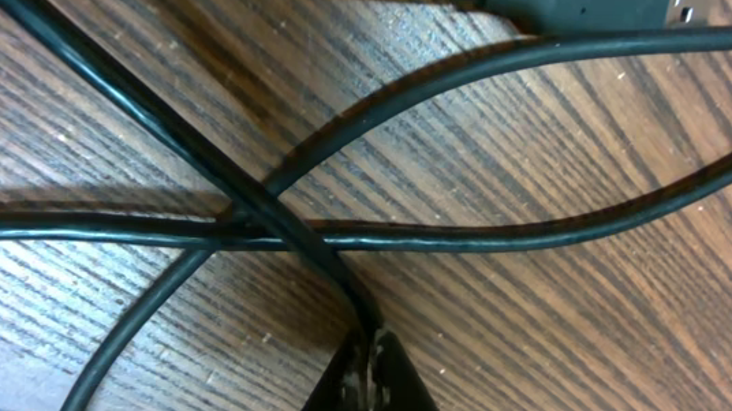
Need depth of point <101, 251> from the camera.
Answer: 0.085 meters
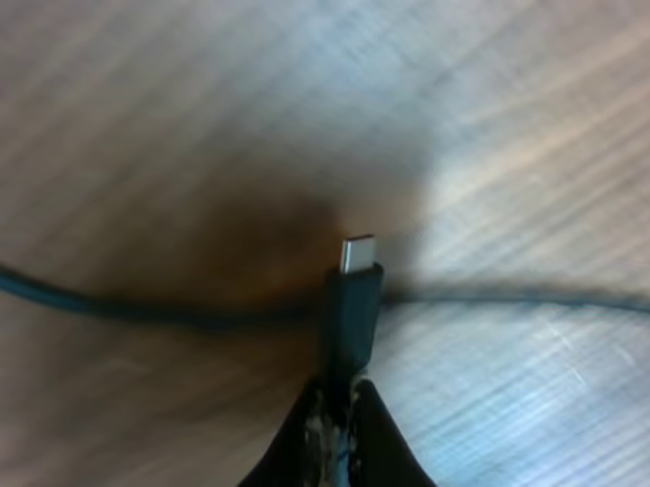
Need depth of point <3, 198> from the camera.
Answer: 0.103 meters
